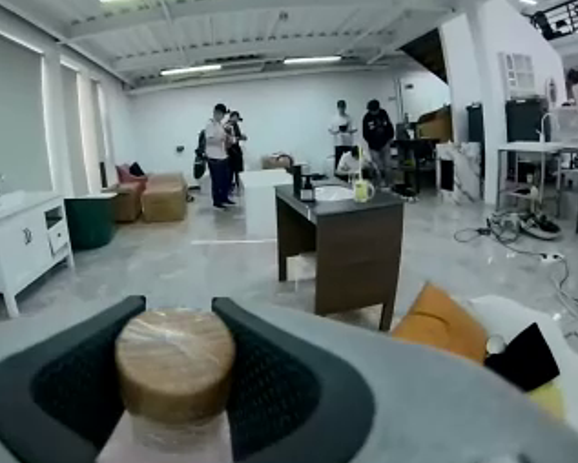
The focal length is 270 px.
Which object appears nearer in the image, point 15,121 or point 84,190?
point 15,121

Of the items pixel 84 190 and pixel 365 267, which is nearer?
pixel 365 267

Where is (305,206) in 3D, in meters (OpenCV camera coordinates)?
(0.084, -0.121, 1.449)

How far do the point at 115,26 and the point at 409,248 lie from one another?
404.6 cm

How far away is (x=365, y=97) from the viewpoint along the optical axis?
16.969 feet

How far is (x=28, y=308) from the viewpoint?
56.71 inches

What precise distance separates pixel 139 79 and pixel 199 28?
5.617 ft

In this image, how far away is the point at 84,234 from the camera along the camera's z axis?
2475mm

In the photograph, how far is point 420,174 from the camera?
5.179 meters

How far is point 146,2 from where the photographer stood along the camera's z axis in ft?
7.128

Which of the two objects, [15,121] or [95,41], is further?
[95,41]

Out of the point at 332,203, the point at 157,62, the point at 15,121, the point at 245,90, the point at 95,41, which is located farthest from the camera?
the point at 245,90

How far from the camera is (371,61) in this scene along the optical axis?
4924 millimetres

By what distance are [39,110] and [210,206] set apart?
3.070 meters

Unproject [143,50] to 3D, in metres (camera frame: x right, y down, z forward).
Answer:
(-2.283, -3.051, 3.515)

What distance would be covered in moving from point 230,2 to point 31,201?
120.29 inches

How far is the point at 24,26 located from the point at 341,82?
205.47 inches

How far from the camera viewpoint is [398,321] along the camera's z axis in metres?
1.770

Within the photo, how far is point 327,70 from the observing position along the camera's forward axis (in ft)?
15.851

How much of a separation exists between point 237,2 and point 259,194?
90.36 inches

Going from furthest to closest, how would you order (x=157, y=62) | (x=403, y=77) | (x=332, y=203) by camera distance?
(x=403, y=77) → (x=157, y=62) → (x=332, y=203)

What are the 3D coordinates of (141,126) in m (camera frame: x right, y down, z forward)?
(-2.653, -1.906, 4.320)

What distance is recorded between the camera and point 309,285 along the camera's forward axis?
2.185 metres
